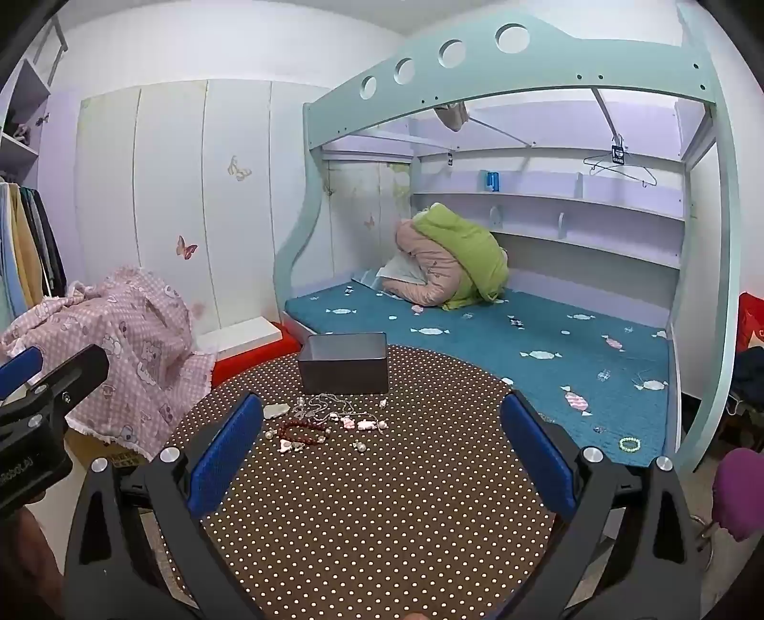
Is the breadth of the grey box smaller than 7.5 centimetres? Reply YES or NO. NO
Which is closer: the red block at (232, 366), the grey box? the grey box
